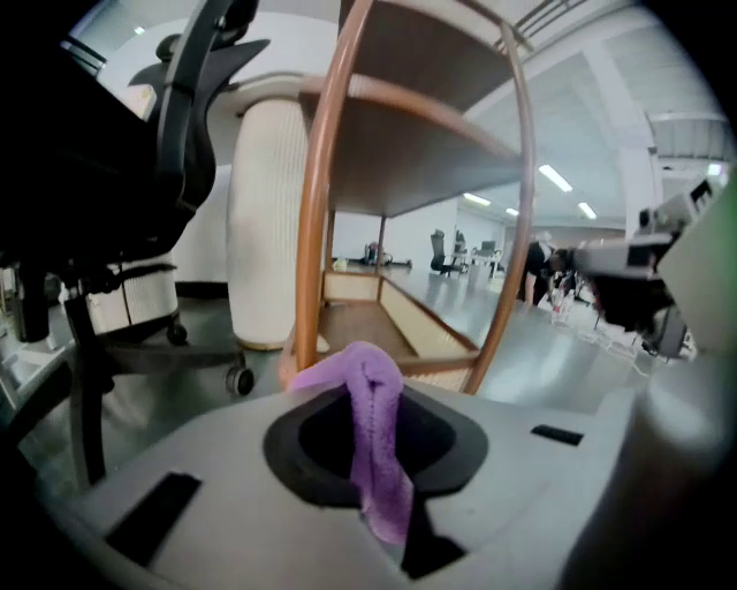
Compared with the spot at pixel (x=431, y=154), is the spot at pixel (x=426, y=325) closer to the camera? No
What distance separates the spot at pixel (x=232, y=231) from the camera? I'd say 36.4 cm.
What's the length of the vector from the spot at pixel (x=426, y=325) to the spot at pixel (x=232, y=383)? Close to 43.7 cm.
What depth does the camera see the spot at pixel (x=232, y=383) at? Approximately 25.1 cm.
